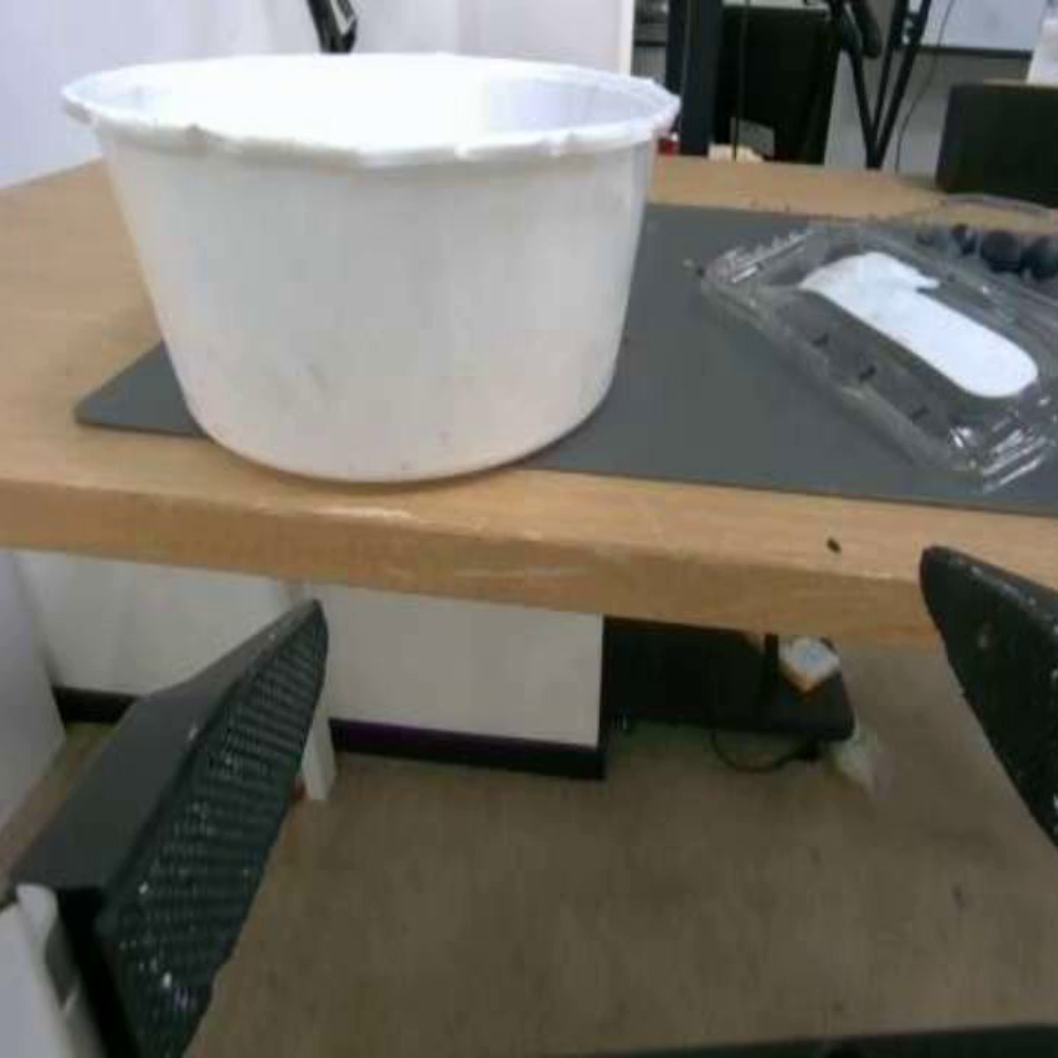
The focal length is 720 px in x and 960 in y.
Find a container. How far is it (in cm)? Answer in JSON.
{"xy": [385, 244], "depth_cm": 20.0}
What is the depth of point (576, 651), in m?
1.109
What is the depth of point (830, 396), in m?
0.320
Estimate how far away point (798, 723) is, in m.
1.208
